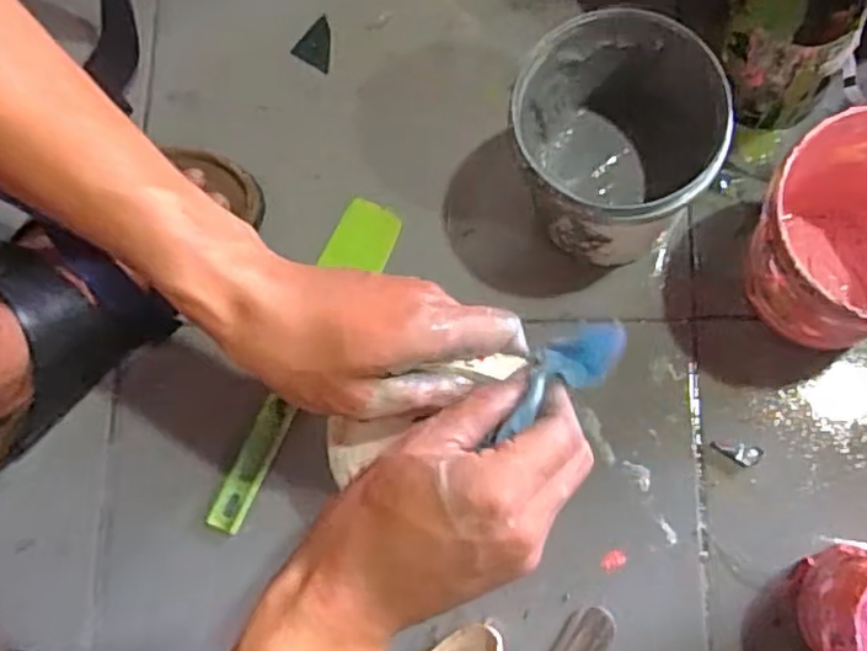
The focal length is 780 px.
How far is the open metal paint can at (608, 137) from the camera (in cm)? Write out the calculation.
Opposite edges: (618, 6), (618, 266)
Real span ≈ 16.8 cm
Span in the image = 266 - 6 = 260 px
Depth = focal length * real span / span in the image = 780 * 16.8 / 260 = 50.4 cm
